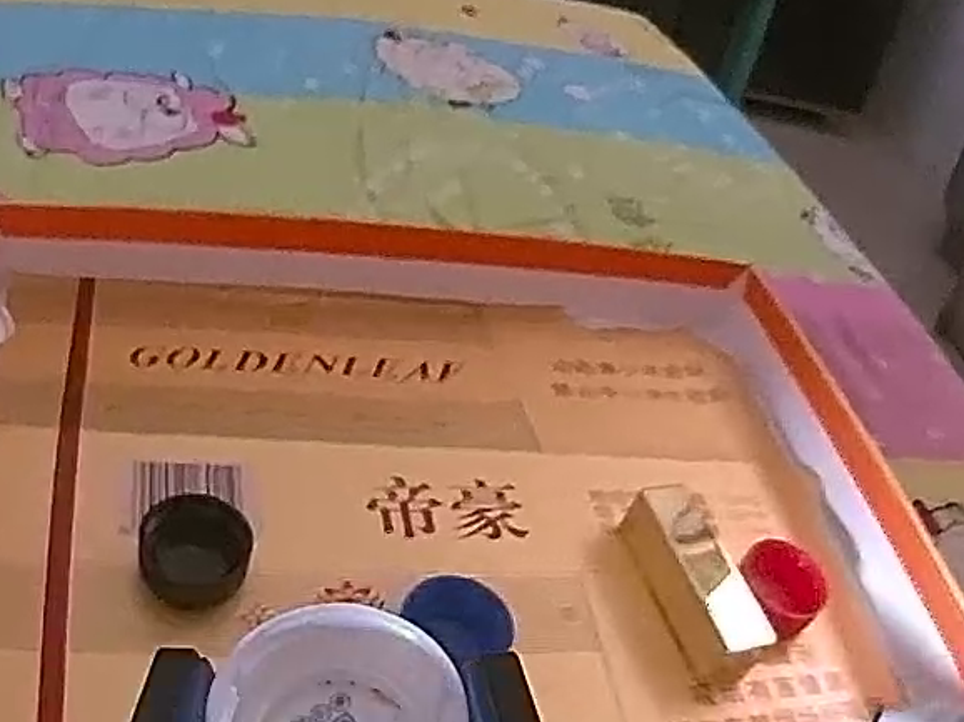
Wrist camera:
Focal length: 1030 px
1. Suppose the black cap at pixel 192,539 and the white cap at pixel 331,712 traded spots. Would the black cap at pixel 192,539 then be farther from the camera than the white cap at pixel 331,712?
No
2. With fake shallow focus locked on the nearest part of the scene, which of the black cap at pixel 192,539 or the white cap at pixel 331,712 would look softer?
The black cap
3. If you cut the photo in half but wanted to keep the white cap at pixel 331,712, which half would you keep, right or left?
Left
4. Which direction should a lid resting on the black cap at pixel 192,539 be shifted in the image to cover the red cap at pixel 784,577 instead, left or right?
Right
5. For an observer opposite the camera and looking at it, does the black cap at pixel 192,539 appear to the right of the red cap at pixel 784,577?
Yes
